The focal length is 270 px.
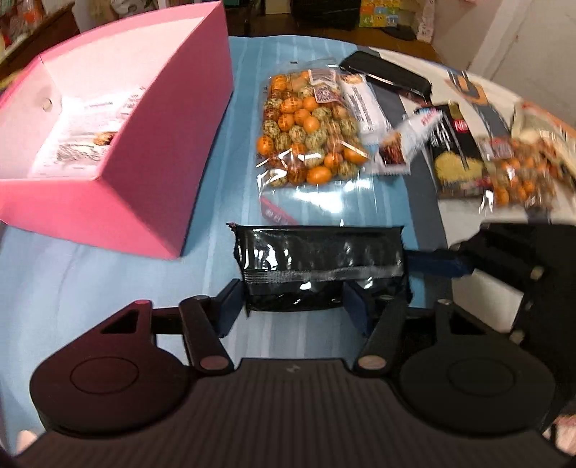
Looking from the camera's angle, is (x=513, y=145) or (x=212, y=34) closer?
(x=212, y=34)

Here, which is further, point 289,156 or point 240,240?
point 289,156

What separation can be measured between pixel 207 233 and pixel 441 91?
0.353m

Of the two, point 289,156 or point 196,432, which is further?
point 289,156

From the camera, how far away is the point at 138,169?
12.1 centimetres

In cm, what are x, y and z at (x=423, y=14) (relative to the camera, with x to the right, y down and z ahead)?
(77.2, -120.7, 106.7)

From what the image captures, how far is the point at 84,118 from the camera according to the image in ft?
0.856

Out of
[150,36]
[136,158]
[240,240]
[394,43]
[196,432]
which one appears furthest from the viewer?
[394,43]

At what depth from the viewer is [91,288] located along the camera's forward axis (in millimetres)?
177

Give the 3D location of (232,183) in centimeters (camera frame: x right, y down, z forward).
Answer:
(-5.0, -3.2, 22.4)

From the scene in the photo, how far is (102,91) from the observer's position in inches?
10.40

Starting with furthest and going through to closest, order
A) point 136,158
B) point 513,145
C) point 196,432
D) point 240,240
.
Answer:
point 513,145, point 240,240, point 136,158, point 196,432

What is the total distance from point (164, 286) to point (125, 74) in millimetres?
259

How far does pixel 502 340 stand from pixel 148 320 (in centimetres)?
11.4

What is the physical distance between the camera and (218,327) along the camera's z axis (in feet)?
0.337

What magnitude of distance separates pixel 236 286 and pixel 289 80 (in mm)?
215

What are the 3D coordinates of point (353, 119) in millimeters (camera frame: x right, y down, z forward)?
(57, -94, 232)

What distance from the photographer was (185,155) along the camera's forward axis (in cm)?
17.9

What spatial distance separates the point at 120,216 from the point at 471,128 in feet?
1.211

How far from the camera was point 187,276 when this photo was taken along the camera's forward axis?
18.8cm

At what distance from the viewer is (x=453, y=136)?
0.763ft

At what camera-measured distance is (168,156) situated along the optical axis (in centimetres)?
15.3

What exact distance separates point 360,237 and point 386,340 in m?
0.102
